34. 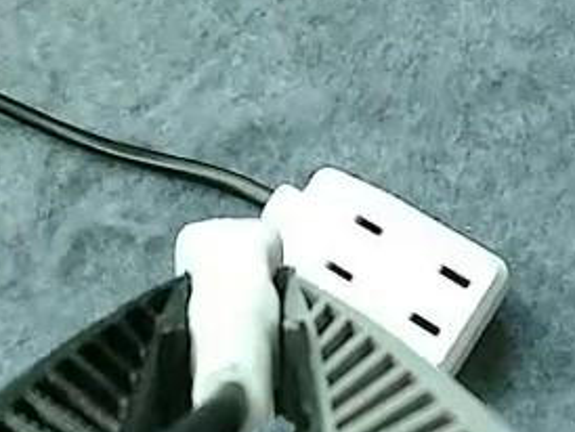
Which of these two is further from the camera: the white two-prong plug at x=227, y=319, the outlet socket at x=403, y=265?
The outlet socket, I'd say.

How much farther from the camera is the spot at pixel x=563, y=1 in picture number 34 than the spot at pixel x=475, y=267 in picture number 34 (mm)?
Roughly 32 mm.

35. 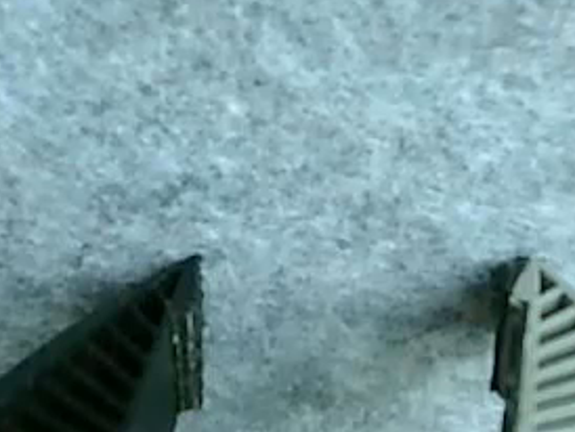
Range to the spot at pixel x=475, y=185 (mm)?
135 mm from the camera.

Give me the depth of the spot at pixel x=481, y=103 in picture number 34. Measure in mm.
Estimated at 236 mm.

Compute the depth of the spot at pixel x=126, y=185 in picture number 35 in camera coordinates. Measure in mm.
Maybe 133 mm.

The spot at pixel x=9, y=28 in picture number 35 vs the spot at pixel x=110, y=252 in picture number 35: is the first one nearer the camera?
yep

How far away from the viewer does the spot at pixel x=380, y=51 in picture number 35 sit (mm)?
About 122 mm from the camera.

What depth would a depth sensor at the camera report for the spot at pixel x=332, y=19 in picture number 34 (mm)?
It's about 245 mm away.

